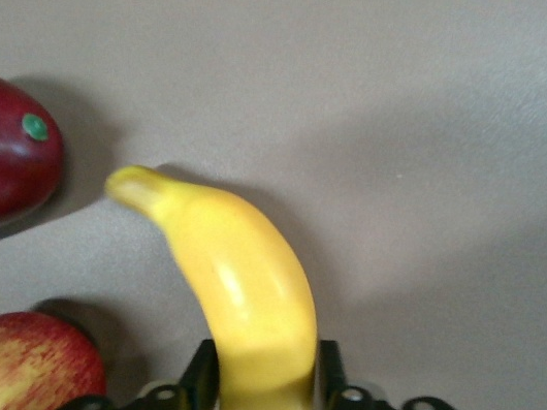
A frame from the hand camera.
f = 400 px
- Can you estimate how far point column 268, row 156 is from the banana located at column 244, row 293? No need to be exact.
- About 0.06 m apart.
- For this image, determine the depth of the banana located at column 244, row 293. No need to be exact.
- It's about 0.13 m away.
- Check whether the distance from the camera to point column 464, row 402 exceeds 0.4 m. (Y/N)
- N.
